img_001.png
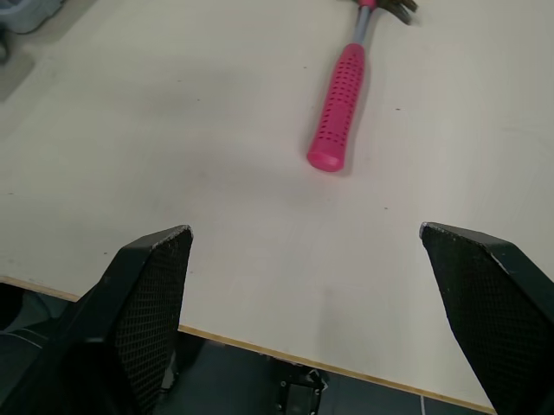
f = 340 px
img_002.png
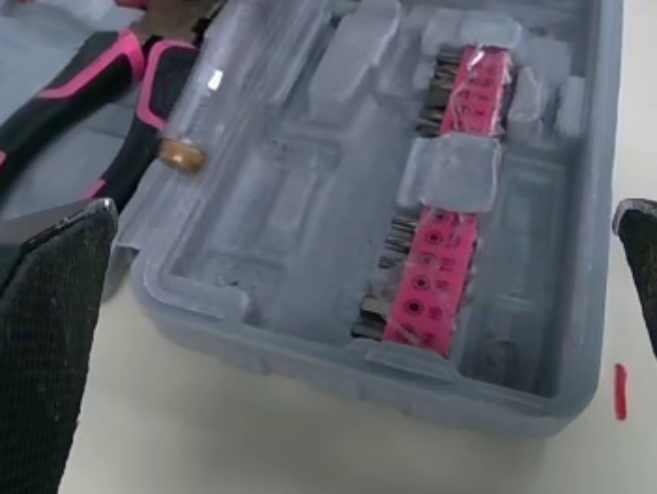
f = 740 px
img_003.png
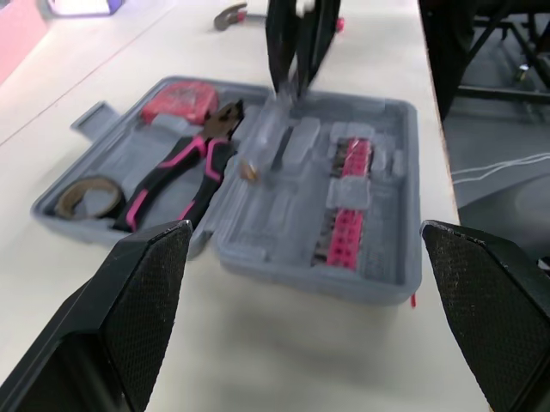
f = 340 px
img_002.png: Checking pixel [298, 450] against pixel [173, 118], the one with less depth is pixel [298, 450].
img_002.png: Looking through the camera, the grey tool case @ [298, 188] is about 225 mm away.
